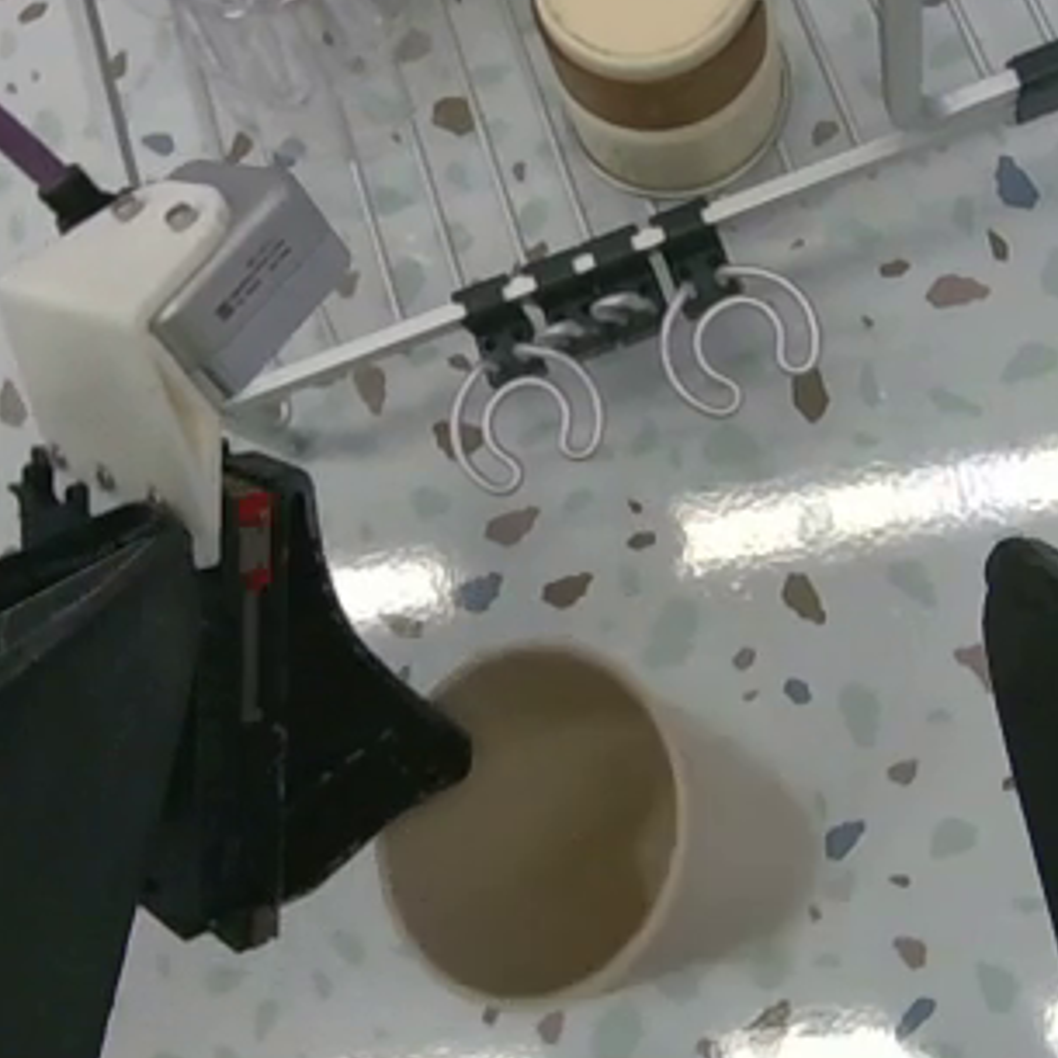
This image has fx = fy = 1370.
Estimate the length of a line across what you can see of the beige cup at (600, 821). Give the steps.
Physical size ≈ 8.3 cm
Edge pixels: (483, 996), (677, 709)
Size in pixels = √((677 - 483)² + (996 - 709)²) = 346 px
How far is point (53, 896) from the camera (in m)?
0.11
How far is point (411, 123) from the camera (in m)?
0.53
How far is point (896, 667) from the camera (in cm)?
45.4
